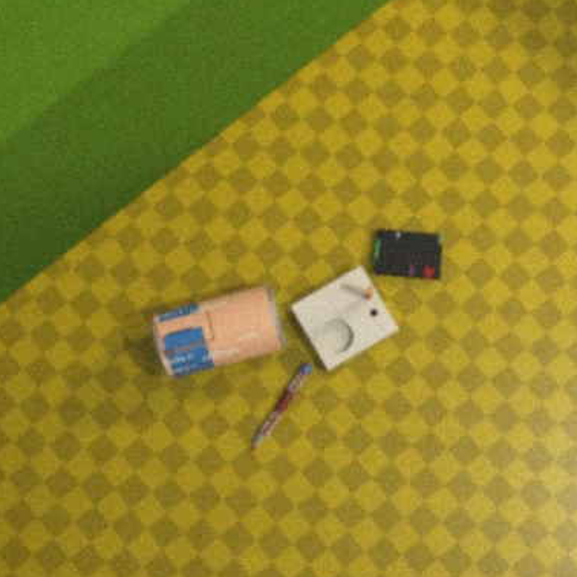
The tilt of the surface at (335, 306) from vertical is 90°.
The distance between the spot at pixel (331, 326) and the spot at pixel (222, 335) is 12 centimeters.
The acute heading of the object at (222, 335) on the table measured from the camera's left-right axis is 15°.
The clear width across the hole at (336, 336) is 3 centimeters.
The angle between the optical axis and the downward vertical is 9°.
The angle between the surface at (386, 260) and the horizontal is 0°.
